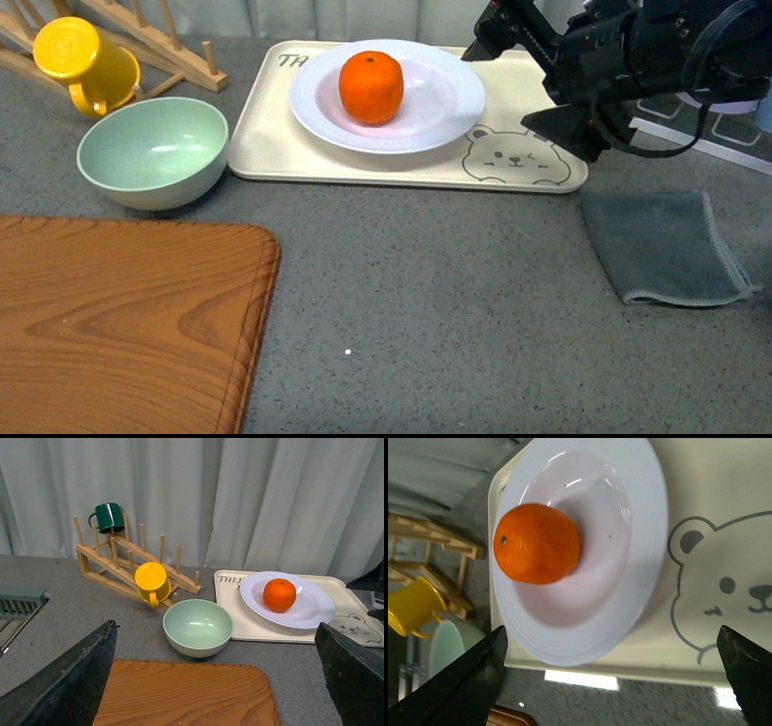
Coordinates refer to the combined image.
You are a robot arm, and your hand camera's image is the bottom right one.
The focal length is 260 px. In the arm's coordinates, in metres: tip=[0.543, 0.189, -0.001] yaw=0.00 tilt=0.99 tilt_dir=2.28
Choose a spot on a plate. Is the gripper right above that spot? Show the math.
Plate: at (637, 514)
Where the gripper would land: (697, 627)
Offset right in the picture ≈ -0.027 m
Offset up in the picture ≈ 0.076 m
Picture right, in the arm's axes = (cos(yaw), sin(yaw)) = (cos(0.00), sin(0.00)) = (1.000, 0.000)
Picture up, in the arm's axes = (-sin(yaw), cos(yaw)) = (0.000, 1.000)
Move = offset right × picture right + offset up × picture up = -0.027 × (1.000, 0.000) + 0.076 × (0.000, 1.000) = (-0.027, 0.076) m
New position = tip + move = (0.543, 0.189) + (-0.027, 0.076) = (0.516, 0.265) m
Length of the move = √((-0.027)² + 0.076²) = 0.081 m
Lined up (within 0.02 m)? 0.081 ≥ 0.02, so no
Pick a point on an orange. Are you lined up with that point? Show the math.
Orange: at (537, 544)
Where the gripper would land: (697, 627)
Offset right in the picture ≈ -0.091 m
Offset up in the picture ≈ 0.059 m
Picture right, in the arm's axes = (cos(yaw), sin(yaw)) = (cos(0.00), sin(0.00)) = (1.000, 0.000)
Picture up, in the arm's axes = (-sin(yaw), cos(yaw)) = (0.000, 1.000)
Move = offset right × picture right + offset up × picture up = -0.091 × (1.000, 0.000) + 0.059 × (0.000, 1.000) = (-0.091, 0.059) m
New position = tip + move = (0.543, 0.189) + (-0.091, 0.059) = (0.452, 0.248) m
Length of the move = √((-0.091)² + 0.059²) = 0.108 m
Lined up (within 0.02 m)? 0.108 ≥ 0.02, so no
